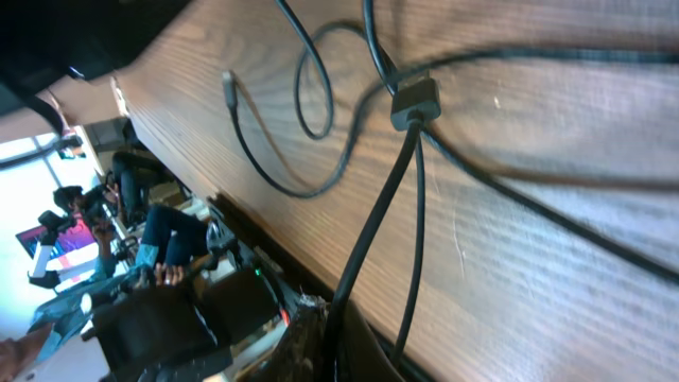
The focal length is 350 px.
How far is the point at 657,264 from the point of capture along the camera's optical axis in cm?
12.0

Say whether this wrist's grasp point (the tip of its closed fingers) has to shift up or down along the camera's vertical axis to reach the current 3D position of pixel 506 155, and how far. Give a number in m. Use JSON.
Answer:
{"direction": "up", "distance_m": 0.049}

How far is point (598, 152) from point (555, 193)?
0.89 inches

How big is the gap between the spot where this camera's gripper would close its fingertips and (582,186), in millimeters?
104

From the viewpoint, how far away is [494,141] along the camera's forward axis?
5.77 inches

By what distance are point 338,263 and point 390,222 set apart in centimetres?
8.7

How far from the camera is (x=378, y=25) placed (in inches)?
6.62

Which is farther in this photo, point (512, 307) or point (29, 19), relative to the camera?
point (512, 307)

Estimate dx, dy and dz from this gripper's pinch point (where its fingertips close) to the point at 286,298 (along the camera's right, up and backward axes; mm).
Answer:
(-47, -70, -234)

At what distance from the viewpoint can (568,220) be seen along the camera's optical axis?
0.136 m

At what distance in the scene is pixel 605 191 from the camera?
4.83 inches

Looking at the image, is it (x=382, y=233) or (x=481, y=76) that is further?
(x=382, y=233)

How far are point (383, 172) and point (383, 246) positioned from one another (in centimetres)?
5.6

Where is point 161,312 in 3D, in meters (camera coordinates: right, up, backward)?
(-0.139, -0.098, -0.272)

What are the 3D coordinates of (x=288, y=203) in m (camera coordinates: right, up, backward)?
(-0.044, -0.013, -0.316)

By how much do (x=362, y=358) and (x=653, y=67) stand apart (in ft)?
0.388

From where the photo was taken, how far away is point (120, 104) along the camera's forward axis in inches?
28.73

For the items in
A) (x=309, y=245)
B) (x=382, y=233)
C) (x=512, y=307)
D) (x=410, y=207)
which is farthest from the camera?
(x=309, y=245)

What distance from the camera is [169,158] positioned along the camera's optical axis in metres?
0.596

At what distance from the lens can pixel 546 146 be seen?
13.2 cm

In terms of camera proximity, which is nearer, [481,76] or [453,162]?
[481,76]

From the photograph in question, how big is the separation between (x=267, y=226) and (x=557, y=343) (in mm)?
279

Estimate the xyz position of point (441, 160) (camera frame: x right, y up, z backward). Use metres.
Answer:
(0.052, 0.014, -0.171)

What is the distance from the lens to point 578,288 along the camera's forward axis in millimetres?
143

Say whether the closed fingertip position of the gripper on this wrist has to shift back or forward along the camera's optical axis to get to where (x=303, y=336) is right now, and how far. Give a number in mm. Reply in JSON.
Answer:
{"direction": "back", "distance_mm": 25}

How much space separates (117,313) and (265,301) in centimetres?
12.2

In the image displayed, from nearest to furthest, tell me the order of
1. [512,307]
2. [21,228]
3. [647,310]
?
[647,310] → [512,307] → [21,228]
